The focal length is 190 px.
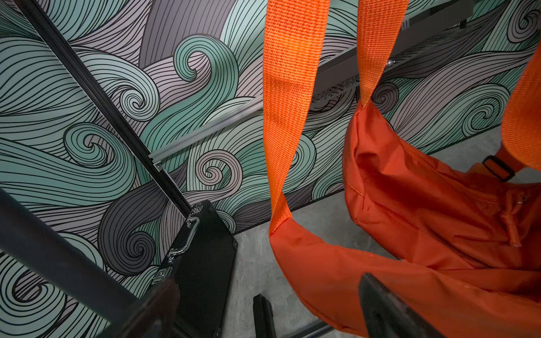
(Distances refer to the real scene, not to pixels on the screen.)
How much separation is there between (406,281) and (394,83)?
603 millimetres

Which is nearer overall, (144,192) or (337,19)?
(337,19)

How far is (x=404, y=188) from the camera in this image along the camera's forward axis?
0.695 ft

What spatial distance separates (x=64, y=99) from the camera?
18.48 inches

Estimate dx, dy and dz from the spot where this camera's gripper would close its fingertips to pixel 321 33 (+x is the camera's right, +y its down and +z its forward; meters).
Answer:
(0.032, -0.127, 0.016)

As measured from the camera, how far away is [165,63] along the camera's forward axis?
0.538m

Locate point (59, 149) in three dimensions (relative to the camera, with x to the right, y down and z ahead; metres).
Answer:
(-0.458, -0.048, 0.417)

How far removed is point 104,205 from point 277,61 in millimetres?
546

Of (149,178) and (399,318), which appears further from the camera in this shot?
(149,178)

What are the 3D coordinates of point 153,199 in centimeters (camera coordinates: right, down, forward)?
(-36.8, 8.1, 61.3)

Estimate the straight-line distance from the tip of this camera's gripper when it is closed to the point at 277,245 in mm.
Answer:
108

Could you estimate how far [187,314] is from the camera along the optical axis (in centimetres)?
38.1

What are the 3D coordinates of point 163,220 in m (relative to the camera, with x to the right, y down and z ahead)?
(-0.338, 0.146, 0.621)

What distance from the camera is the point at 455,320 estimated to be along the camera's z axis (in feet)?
0.473

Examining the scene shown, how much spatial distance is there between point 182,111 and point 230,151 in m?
0.186

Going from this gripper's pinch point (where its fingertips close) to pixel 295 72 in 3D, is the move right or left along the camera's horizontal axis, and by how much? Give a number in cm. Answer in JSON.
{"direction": "right", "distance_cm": 1.8}

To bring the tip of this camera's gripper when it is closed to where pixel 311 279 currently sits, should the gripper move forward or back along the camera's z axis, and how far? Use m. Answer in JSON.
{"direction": "forward", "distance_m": 0.090}

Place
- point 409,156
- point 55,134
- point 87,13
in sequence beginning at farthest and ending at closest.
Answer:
point 87,13 → point 55,134 → point 409,156

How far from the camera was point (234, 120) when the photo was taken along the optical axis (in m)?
0.591

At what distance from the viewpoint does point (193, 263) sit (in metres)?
0.438

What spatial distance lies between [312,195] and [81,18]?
835mm

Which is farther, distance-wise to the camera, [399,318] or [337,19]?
[337,19]

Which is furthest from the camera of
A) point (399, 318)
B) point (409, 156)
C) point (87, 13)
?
point (87, 13)

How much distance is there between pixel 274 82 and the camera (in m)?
0.131

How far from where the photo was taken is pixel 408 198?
22.4 centimetres

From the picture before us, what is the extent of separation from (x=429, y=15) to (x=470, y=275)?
0.568 m

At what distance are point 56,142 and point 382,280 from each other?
63.7 centimetres
